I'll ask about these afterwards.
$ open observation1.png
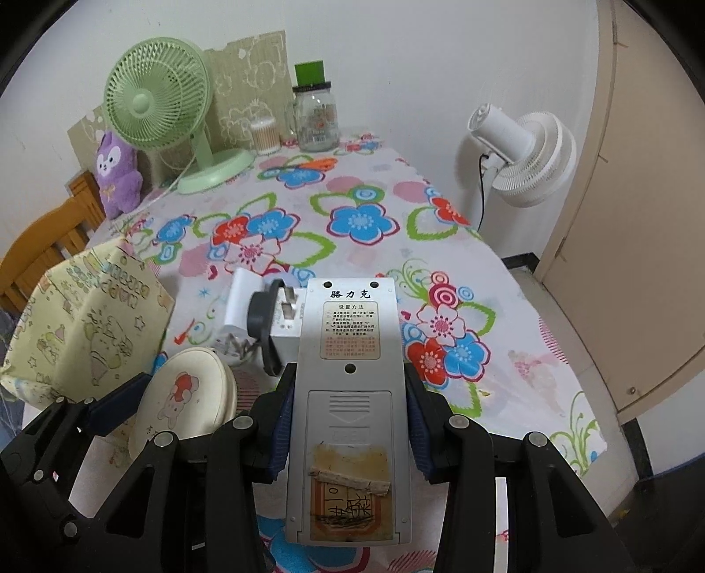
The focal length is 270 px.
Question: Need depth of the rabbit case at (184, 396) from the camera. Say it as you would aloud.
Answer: Eleven centimetres.

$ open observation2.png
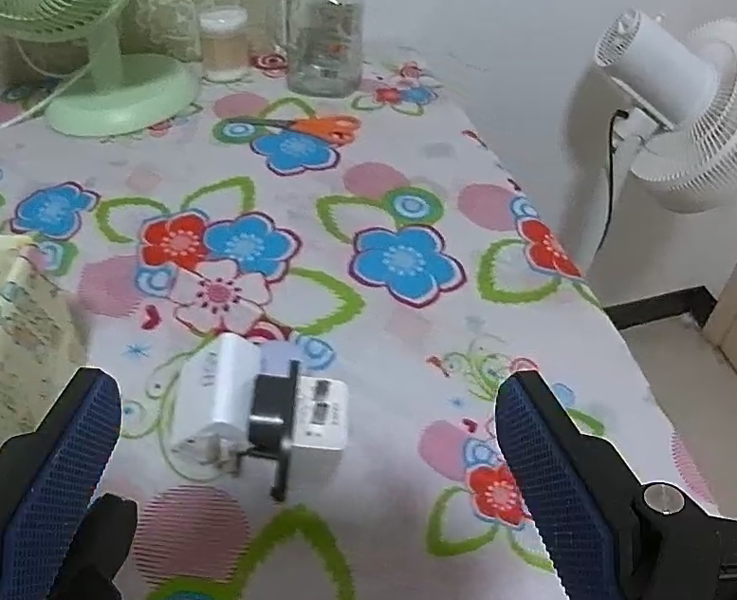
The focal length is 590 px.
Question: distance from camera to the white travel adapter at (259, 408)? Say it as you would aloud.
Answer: Twenty-seven centimetres.

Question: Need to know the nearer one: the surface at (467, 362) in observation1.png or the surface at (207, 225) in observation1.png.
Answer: The surface at (467, 362) in observation1.png.

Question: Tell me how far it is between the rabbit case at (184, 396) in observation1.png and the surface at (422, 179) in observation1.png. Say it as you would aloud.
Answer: Thirty-nine centimetres.

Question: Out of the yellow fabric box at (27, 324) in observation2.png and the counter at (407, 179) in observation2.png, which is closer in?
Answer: The yellow fabric box.

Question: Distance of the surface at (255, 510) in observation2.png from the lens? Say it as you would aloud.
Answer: Twenty-seven centimetres.

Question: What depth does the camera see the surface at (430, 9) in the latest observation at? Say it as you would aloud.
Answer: Sixty-eight centimetres.

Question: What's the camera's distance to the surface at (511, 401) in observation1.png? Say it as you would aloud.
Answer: Sixteen centimetres.

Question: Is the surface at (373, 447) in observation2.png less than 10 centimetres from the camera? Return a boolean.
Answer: False

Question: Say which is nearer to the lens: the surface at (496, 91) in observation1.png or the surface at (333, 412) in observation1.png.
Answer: The surface at (333, 412) in observation1.png.

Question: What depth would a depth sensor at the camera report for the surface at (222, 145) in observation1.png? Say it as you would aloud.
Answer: Fifty-one centimetres.

